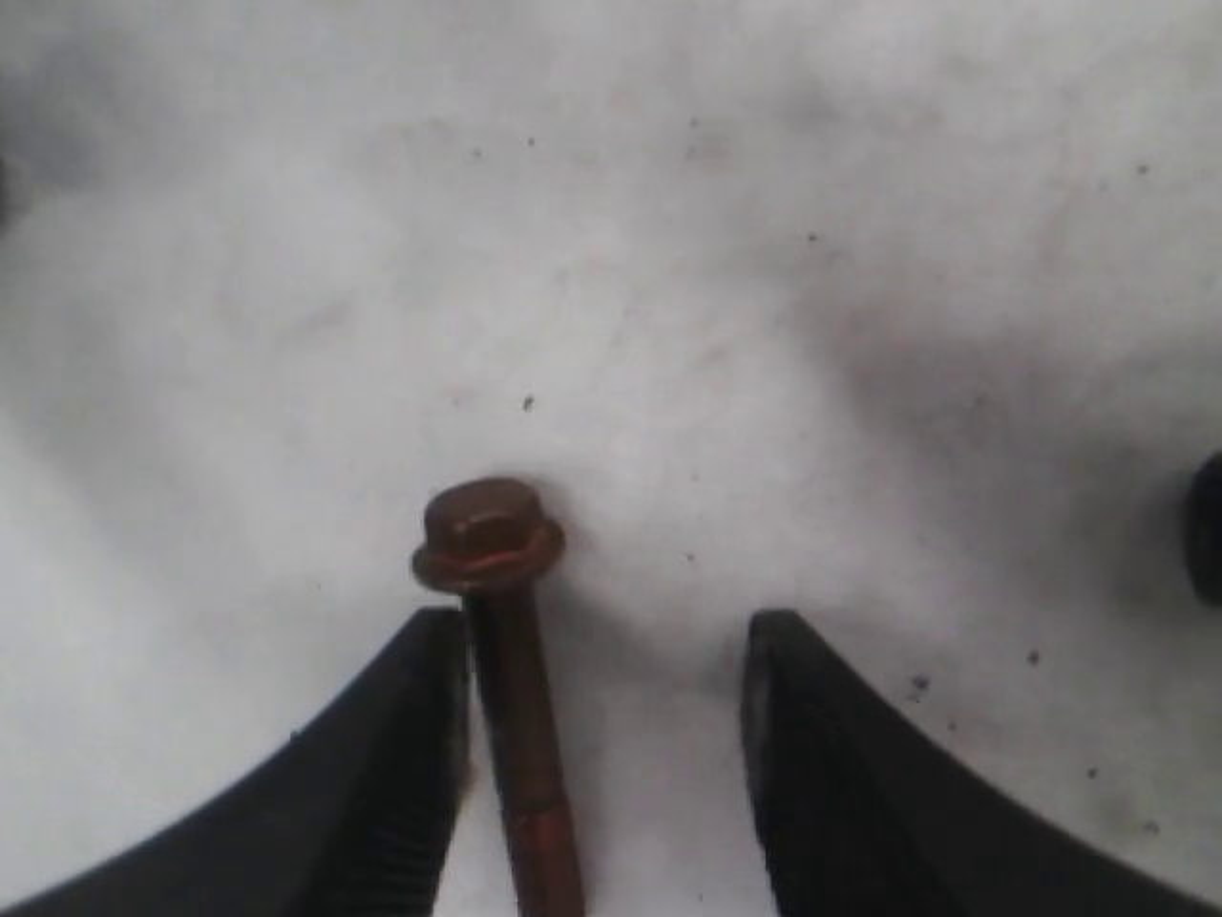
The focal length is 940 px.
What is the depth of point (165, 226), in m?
0.14
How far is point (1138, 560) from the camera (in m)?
0.12
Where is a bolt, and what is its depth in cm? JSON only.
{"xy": [501, 633], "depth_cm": 12.5}
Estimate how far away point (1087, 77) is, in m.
0.11
